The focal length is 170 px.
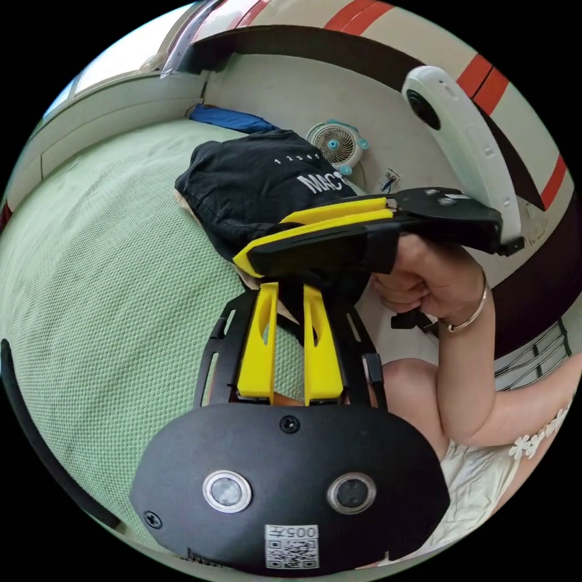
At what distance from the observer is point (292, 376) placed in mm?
309

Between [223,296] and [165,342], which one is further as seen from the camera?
[223,296]

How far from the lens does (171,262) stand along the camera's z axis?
307mm

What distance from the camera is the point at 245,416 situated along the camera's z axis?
0.048 m

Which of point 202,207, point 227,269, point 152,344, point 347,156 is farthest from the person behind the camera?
point 347,156

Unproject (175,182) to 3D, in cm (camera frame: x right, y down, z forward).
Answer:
(-31.2, -29.8, 32.0)

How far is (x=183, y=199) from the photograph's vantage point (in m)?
0.324

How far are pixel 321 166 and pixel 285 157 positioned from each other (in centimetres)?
10.0

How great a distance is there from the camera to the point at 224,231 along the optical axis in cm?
27.2

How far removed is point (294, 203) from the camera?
285mm

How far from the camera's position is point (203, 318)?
0.299 metres

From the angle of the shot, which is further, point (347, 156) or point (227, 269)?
point (347, 156)

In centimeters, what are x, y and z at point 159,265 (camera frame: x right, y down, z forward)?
(-29.0, -6.5, 29.3)

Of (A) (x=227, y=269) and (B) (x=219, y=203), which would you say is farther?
(A) (x=227, y=269)

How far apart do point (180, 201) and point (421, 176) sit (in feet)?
4.504

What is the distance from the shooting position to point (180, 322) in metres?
0.279

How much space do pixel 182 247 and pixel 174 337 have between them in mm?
199

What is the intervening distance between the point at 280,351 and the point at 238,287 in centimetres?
16.0

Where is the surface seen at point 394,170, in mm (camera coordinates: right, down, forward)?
(693, -868, 867)

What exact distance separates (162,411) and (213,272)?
0.293 m

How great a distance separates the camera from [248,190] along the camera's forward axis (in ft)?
0.917

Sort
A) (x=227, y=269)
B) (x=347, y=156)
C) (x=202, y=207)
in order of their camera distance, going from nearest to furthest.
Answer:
1. (x=202, y=207)
2. (x=227, y=269)
3. (x=347, y=156)

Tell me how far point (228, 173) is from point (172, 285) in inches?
10.01
